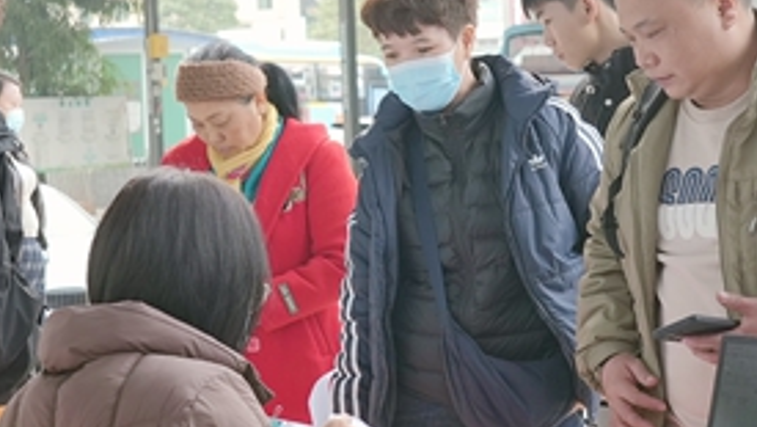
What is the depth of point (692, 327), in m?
2.325
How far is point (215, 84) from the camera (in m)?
3.458
